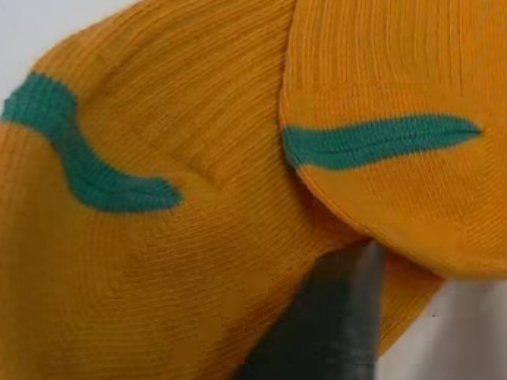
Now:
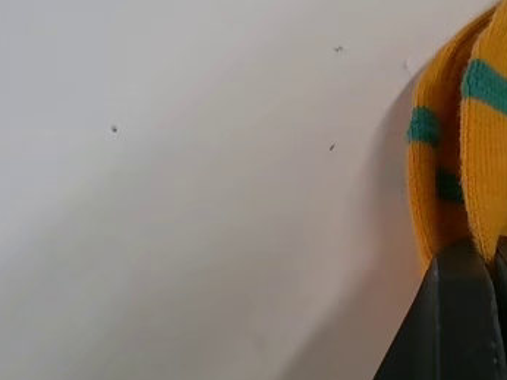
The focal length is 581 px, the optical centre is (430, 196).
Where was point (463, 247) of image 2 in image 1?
on the gripper
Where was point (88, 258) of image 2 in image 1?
out of view
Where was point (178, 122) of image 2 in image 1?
out of view
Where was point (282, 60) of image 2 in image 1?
out of view
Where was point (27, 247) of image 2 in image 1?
out of view
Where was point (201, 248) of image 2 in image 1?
out of view
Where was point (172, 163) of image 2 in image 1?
out of view
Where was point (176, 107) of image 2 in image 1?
out of view
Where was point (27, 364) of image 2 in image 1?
out of view
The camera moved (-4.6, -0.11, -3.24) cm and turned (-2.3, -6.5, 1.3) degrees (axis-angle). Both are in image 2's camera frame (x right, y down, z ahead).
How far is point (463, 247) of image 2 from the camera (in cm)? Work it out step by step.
In image 1: it moves with the camera, so can't triangulate
Depth by eye ≈ 8.7 cm
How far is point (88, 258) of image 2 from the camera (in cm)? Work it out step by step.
In image 1: out of view, so can't triangulate
Depth by eye ≈ 10.3 cm
